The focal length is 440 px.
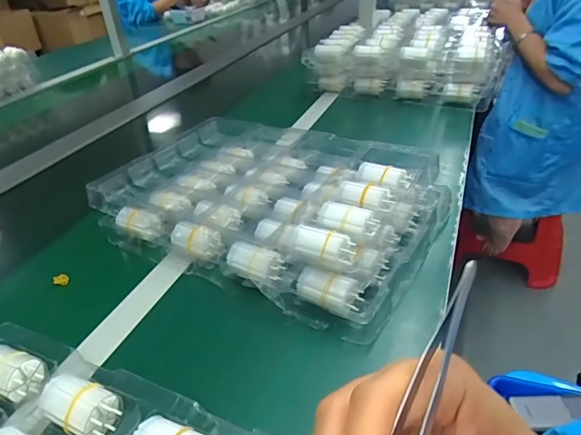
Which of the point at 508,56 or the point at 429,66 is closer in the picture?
the point at 429,66

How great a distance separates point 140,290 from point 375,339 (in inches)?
10.40

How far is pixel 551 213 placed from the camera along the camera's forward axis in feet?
4.275

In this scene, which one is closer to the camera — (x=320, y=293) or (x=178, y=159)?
(x=320, y=293)

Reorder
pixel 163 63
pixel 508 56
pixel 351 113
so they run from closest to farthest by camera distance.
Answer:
1. pixel 351 113
2. pixel 508 56
3. pixel 163 63

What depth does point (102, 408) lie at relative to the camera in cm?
34.3

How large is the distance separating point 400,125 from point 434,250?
0.514 metres

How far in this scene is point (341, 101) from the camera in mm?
973

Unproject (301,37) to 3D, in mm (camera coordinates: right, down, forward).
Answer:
(65, -1058, 2560)

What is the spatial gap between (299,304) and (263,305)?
0.124 ft

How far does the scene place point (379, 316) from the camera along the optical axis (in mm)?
438

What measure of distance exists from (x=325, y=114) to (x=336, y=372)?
718 millimetres

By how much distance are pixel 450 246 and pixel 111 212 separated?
0.430 metres

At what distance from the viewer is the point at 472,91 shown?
894 millimetres

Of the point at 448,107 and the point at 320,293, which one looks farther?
the point at 448,107

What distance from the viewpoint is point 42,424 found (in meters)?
0.350

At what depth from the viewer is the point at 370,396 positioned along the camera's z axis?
16.4 centimetres

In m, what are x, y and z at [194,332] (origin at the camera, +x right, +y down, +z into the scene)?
(-0.094, 0.112, 0.428)

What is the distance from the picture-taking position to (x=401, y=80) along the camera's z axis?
913 mm

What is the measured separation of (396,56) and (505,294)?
3.025 feet

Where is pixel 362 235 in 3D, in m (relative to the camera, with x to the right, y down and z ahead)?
(0.075, 0.019, 0.459)

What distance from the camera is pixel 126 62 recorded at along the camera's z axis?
1442mm

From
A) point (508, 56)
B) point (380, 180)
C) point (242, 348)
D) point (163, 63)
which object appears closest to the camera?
point (242, 348)
